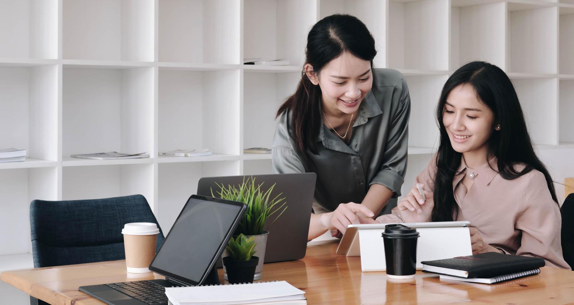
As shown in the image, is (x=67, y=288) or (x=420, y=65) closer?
(x=67, y=288)

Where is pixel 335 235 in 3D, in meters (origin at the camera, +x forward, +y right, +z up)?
(1.76, 0.14, -0.25)

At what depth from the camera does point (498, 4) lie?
3611 mm

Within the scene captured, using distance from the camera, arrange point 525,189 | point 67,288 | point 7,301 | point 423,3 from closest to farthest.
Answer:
point 67,288 → point 525,189 → point 7,301 → point 423,3

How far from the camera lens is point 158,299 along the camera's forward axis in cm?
106

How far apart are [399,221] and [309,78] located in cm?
57

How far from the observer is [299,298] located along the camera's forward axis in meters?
1.01

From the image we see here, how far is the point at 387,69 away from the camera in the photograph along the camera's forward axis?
7.20ft

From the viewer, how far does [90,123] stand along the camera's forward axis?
289 cm

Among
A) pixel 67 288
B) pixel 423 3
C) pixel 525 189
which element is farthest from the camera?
pixel 423 3

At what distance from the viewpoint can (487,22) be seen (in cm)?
368

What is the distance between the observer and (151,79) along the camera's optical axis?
107 inches

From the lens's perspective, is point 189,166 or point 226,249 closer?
point 226,249

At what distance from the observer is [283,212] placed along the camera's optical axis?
4.68 ft

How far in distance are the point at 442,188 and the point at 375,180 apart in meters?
0.30

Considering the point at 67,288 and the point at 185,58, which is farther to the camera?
the point at 185,58

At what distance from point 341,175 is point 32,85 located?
5.08ft

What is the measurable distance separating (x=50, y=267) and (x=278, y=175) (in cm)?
57

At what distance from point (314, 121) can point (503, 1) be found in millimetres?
2161

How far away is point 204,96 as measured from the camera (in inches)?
125

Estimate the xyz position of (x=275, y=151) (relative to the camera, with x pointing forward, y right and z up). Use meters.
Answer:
(1.97, -0.04, 0.00)

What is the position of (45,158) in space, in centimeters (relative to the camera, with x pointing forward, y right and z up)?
(260, -105, -3)

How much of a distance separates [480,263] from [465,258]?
6 cm
